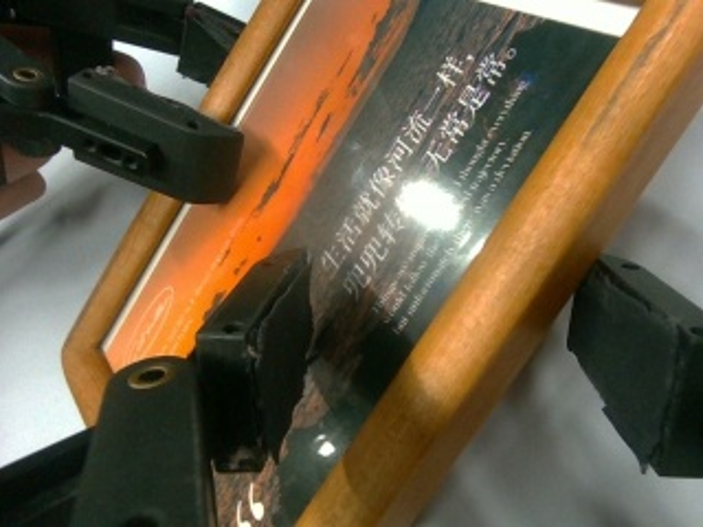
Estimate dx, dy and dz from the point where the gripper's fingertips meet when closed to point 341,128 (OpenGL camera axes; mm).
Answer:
(-21, 40, -7)

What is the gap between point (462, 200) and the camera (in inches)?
3.69

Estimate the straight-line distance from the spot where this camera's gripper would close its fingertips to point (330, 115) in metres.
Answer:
0.051

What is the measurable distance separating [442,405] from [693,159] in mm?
98

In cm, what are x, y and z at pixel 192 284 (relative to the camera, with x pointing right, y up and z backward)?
(-4.4, -0.6, -13.8)

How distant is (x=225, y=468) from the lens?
0.073 meters

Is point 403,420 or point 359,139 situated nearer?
point 403,420

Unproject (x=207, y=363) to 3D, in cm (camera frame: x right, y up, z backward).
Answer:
(-2.0, -1.4, -7.0)

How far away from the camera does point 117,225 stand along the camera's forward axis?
220 millimetres

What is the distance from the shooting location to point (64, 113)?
11.9 centimetres

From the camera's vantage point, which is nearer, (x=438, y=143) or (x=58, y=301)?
(x=438, y=143)

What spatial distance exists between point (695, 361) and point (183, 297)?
122mm

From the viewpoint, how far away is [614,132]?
0.251 ft

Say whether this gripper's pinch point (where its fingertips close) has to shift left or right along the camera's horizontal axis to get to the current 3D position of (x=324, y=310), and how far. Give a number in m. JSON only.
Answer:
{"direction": "left", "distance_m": 0.025}

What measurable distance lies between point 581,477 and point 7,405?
207 mm

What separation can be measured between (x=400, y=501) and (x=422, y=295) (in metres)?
0.039

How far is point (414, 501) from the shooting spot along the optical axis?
93mm

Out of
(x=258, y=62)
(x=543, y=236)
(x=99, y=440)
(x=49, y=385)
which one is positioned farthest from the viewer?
(x=49, y=385)

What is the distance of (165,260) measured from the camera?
14.8cm

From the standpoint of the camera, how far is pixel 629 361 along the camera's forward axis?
0.229ft

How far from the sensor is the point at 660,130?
0.254 ft

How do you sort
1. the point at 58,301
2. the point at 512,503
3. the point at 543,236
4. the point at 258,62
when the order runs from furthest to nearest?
the point at 58,301
the point at 258,62
the point at 512,503
the point at 543,236

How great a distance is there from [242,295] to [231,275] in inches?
2.03

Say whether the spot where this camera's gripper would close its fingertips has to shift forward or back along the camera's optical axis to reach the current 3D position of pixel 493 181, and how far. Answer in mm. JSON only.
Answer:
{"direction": "back", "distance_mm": 20}

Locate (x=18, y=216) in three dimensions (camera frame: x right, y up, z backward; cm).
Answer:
(-17.2, 2.5, -26.3)

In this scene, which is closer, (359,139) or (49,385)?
(359,139)
